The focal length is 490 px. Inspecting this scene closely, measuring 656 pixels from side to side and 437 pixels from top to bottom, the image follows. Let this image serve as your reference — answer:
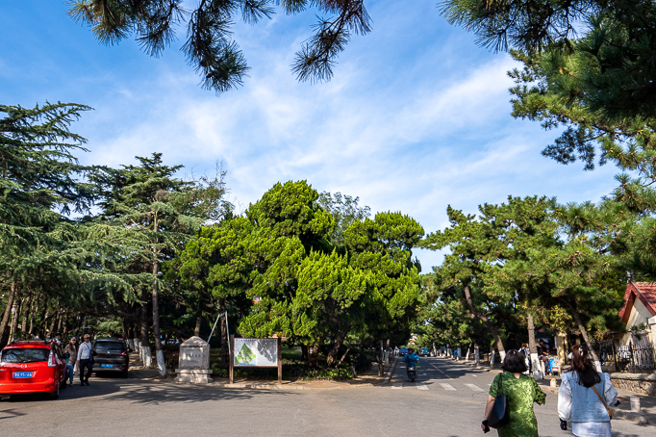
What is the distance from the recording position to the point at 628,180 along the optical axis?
9.93 metres

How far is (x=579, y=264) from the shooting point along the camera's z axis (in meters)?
14.3

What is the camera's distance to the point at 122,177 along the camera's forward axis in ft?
105

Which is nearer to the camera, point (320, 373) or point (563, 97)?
point (563, 97)

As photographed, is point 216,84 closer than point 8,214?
Yes

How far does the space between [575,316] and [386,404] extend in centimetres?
1027

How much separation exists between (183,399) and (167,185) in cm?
1988

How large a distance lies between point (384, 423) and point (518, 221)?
963 inches

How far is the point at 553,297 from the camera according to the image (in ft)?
64.4

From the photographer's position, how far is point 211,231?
939 inches

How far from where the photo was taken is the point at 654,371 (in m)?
16.3

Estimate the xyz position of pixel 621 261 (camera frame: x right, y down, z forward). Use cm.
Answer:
(497, 73, 809)

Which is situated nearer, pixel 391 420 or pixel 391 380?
pixel 391 420

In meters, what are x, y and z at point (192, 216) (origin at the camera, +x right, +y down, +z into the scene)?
(-8.23, -0.15, 30.15)

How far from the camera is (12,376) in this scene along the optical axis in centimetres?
1329

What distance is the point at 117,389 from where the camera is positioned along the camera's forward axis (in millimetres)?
17276

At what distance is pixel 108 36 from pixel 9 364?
36.9 feet

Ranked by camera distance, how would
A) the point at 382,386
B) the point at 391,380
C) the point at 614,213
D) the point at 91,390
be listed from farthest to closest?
the point at 391,380 → the point at 382,386 → the point at 91,390 → the point at 614,213

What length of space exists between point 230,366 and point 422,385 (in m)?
9.27

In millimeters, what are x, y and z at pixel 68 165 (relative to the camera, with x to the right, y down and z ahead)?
(-10664, -2202, 20492)

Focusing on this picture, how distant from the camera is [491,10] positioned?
5.00 m

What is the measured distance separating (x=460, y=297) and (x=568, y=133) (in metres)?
29.0

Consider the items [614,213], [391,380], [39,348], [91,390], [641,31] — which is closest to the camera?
[641,31]
